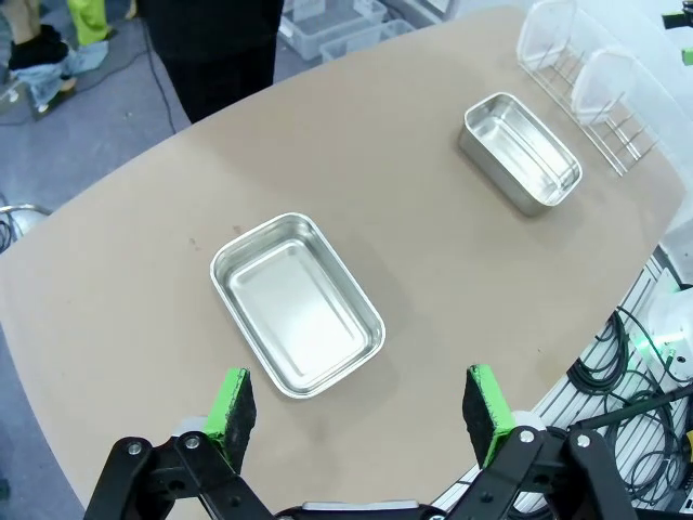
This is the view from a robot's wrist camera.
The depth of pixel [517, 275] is 496 mm.
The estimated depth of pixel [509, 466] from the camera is 81 mm.
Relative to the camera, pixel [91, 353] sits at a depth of 404 mm.
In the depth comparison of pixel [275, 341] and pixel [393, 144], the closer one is pixel [275, 341].
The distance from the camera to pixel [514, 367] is 456 mm.
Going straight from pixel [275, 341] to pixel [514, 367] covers 298 mm.
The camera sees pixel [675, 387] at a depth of 591 mm.
